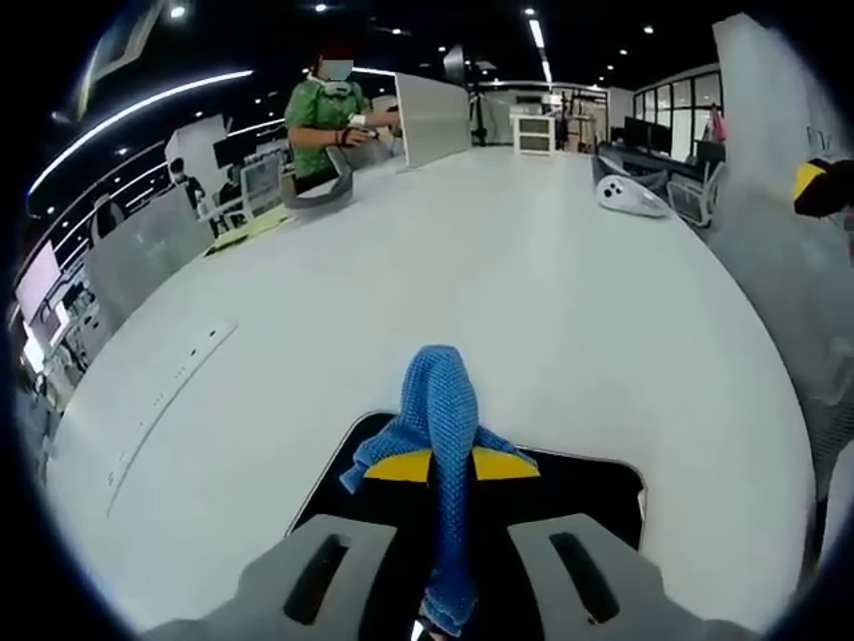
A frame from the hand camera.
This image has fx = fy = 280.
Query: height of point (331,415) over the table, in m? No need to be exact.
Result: 0.00 m
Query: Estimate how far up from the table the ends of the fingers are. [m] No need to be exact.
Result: 0.02 m
